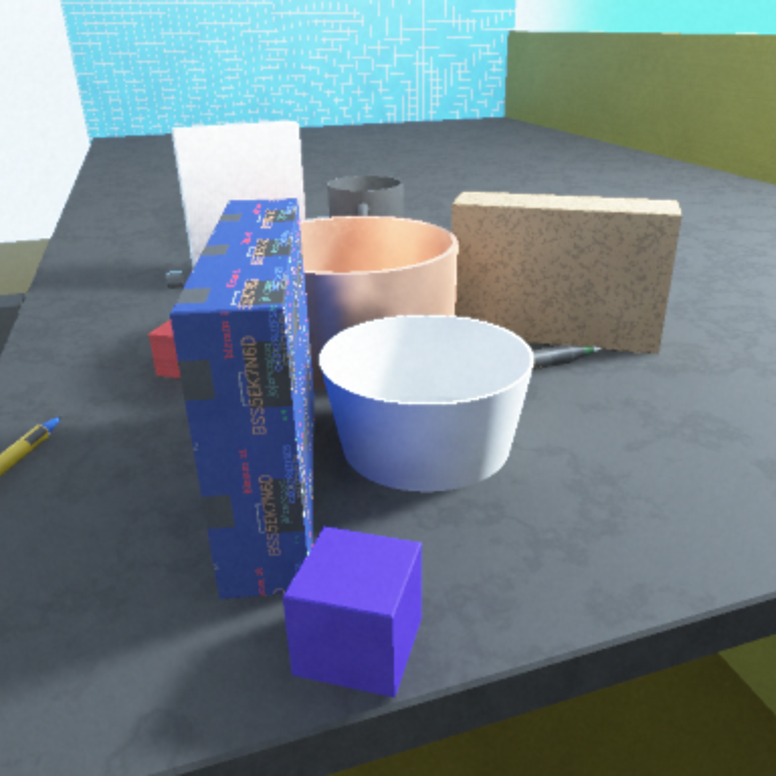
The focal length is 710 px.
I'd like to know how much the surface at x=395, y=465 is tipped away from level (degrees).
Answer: 80
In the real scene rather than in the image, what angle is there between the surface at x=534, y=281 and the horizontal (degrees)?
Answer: 90
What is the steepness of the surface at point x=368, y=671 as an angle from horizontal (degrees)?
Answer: 90
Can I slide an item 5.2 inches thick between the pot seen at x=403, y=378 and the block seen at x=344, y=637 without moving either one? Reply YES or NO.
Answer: NO
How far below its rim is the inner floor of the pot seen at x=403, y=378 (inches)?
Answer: 2.2
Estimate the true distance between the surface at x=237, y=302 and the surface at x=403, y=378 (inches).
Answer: 9.0
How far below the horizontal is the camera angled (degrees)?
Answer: 27
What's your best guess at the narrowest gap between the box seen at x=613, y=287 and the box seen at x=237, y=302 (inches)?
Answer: 6.1
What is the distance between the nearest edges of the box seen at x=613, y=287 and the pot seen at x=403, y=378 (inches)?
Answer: 4.4
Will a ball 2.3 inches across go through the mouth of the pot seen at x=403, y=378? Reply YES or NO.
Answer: YES
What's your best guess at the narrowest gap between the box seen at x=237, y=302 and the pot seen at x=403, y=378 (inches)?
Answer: 0.3
